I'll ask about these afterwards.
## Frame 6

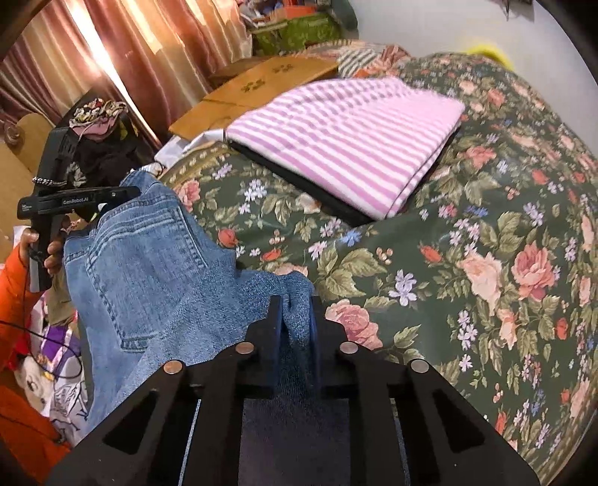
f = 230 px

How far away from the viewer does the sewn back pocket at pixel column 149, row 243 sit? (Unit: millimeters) 176 mm.
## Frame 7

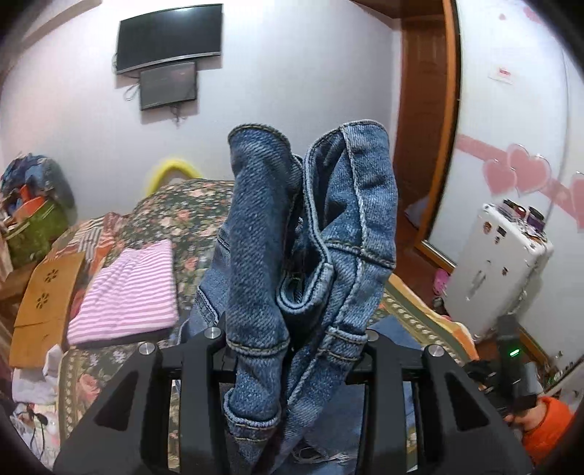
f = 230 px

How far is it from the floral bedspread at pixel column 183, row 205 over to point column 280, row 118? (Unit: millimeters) 1220 mm.
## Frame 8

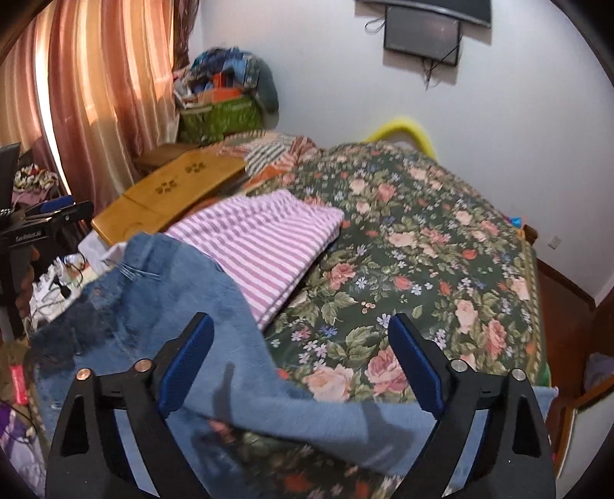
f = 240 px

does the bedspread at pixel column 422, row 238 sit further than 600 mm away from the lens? No.
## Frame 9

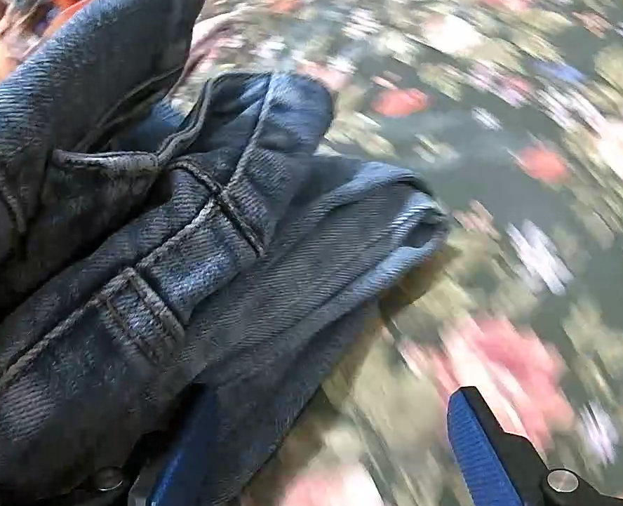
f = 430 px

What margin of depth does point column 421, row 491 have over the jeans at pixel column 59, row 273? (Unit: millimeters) 25 mm.
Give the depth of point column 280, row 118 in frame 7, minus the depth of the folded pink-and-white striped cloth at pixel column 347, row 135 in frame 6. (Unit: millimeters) 1353 mm.
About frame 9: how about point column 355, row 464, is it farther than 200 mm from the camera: No.
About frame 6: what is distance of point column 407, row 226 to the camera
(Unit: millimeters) 179 mm.
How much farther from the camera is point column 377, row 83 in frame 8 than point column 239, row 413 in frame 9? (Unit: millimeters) 947 mm.
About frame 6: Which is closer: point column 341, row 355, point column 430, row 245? Point column 341, row 355.
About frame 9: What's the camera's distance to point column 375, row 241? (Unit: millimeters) 140 mm.
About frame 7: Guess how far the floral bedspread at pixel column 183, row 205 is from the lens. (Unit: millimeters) 724 mm.
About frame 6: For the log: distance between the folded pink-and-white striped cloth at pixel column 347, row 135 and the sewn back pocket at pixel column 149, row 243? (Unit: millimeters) 233 mm.
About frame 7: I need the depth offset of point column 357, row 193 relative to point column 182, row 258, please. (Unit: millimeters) -451 mm.
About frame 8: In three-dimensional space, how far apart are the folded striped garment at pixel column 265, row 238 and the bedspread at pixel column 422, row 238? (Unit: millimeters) 274 mm.
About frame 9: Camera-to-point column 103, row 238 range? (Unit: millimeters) 90 mm.
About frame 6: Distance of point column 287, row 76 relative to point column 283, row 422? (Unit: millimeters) 773 mm.
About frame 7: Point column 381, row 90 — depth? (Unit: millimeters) 1799 mm.
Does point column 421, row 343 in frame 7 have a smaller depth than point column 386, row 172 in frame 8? Yes.
